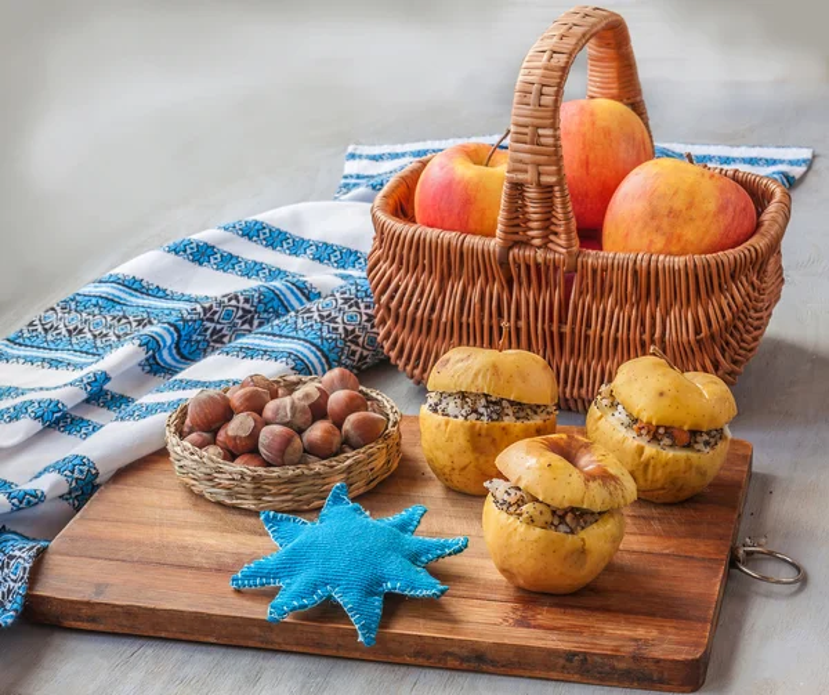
The overall length of the red apple located at column 677, row 210 works out to 8.3 centimetres.
The physical width of the baked stuffed apple located at column 556, row 513 comes out to 7.5 centimetres.
By my estimate, the hazelnut located at column 288, row 413 is 96.4 centimetres from the camera.
A ruler laid along the hazelnut located at column 288, row 413 would read about 2.6 centimetres.
The true length of the small wicker bowl located at column 288, row 478, not its pixel size, is 11.5 centimetres.
The photo places the baked stuffed apple located at column 556, row 513 at a depth of 84.9 centimetres.
